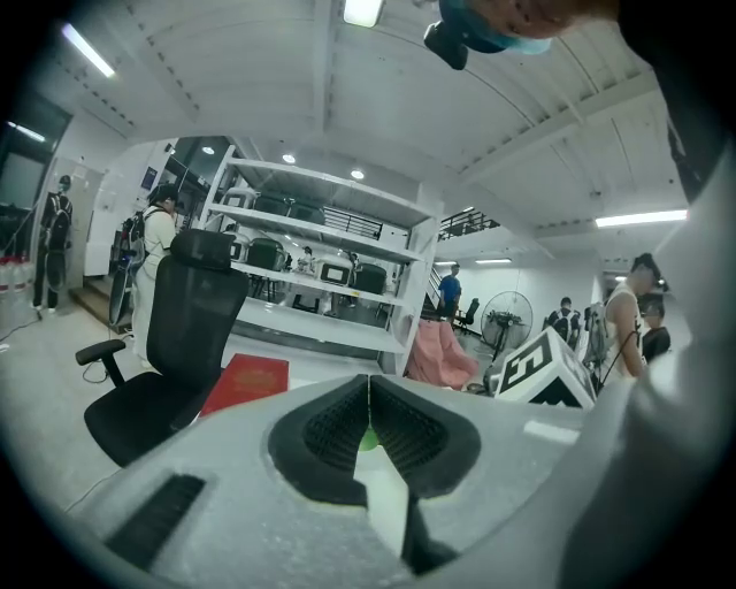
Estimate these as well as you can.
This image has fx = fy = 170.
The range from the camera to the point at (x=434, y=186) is two hundred four centimetres.
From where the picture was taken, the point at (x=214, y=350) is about fifty-four centimetres away.
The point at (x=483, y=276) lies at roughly four hundred ninety centimetres from the camera.
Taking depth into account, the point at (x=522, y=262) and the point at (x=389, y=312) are four hundred thirty-one centimetres apart.
